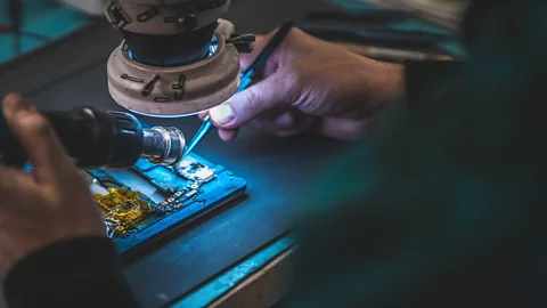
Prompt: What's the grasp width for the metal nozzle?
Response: 2.5 centimeters

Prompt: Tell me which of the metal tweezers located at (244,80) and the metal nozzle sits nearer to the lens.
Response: the metal nozzle

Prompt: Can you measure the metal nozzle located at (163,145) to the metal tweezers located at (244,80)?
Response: 11.7 centimeters

